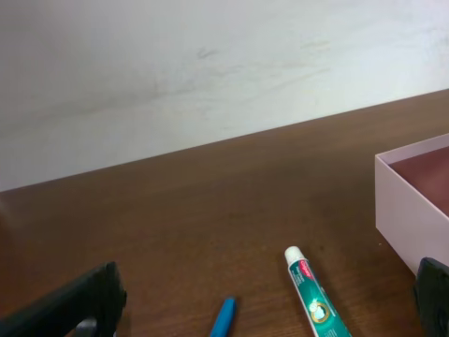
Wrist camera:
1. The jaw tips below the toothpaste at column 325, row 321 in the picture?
No.
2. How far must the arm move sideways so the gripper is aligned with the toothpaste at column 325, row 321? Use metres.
Right: 0.042 m.
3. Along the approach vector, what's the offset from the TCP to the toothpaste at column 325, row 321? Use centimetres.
Around 8.9 cm.
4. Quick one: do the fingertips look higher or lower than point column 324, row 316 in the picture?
Higher.
